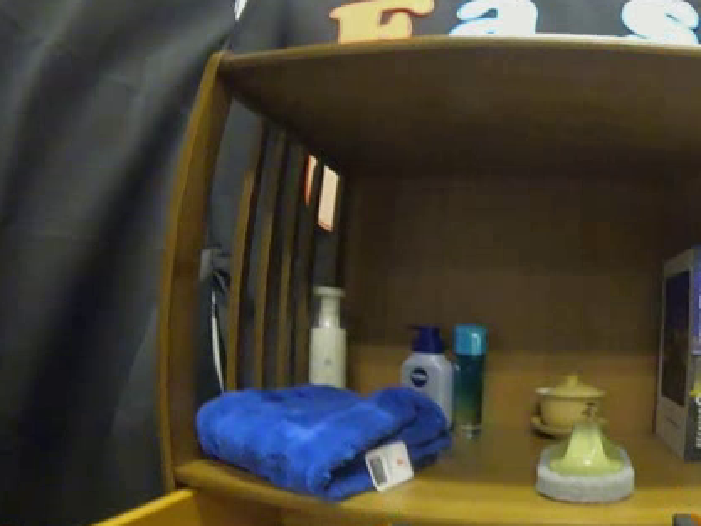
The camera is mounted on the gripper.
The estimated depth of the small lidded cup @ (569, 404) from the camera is 544 millimetres.
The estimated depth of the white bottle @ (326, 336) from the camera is 646 millimetres.
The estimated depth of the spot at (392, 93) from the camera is 484 millimetres.
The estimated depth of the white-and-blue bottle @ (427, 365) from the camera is 617 millimetres.
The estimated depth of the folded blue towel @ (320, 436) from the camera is 363 millimetres.
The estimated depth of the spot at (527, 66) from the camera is 395 millimetres.
